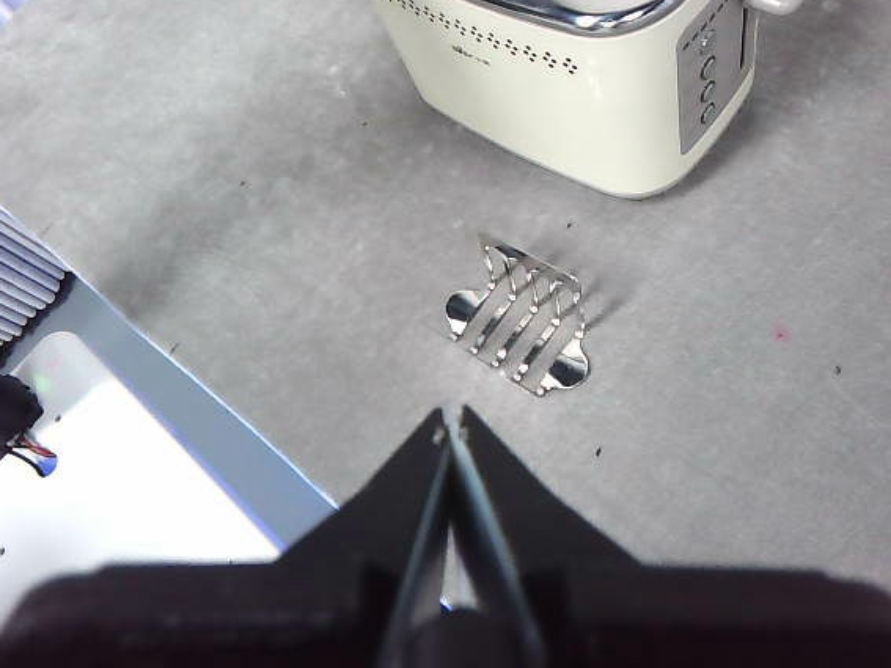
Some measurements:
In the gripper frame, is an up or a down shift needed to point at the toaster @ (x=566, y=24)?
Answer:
Move the gripper up.
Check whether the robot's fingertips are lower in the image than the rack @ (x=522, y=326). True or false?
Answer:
True.
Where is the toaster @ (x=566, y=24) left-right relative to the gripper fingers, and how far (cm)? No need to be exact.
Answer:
That's 6 centimeters to the right.
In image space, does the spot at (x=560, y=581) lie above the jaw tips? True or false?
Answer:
False.
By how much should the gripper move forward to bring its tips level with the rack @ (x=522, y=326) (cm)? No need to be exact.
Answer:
34 centimeters forward.
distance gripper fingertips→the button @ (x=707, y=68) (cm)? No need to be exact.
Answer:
That's about 36 centimeters.
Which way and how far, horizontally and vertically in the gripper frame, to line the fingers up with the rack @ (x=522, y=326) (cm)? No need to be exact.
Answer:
Shift 5 centimeters to the right and 13 centimeters down.
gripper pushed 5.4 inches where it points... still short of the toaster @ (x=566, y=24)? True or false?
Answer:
true
